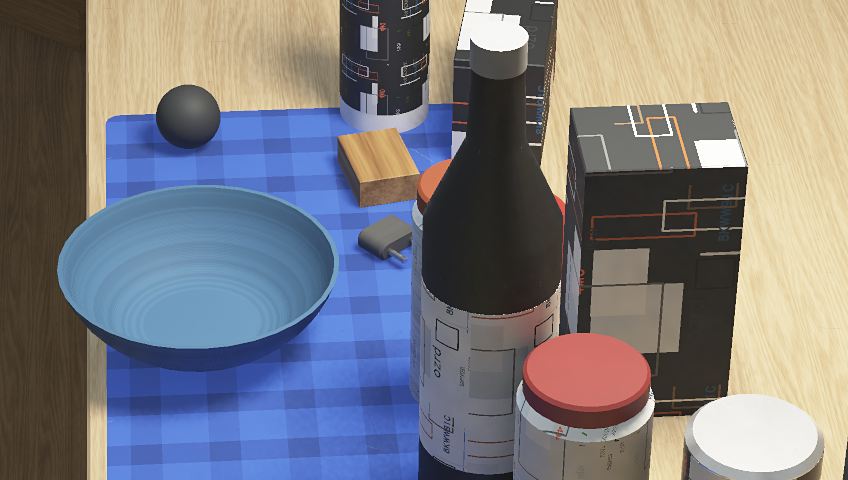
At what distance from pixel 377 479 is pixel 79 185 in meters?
1.492

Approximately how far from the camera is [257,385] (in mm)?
1802

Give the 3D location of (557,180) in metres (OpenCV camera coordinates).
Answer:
(0.088, -0.039, 1.985)

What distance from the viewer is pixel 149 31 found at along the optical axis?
2.132m

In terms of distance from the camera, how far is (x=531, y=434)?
1.603 meters

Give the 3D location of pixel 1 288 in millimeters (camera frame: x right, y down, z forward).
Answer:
(-423, 49, 3021)

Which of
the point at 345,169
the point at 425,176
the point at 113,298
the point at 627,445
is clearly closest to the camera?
the point at 627,445

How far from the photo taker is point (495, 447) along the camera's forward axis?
1663 millimetres

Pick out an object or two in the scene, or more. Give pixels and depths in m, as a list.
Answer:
- bowl (198, 275): 1.882 m
- block (377, 167): 1.957 m

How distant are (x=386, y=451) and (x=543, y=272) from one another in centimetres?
19.8

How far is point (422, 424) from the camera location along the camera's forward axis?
5.536 feet

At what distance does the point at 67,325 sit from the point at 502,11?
1076 millimetres

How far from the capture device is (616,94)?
2.073 metres

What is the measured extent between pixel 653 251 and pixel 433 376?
153mm

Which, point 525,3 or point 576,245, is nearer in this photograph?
point 576,245

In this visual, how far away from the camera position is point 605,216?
1694 mm

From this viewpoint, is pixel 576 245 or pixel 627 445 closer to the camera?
pixel 627 445

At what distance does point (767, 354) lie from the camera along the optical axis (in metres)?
1.834
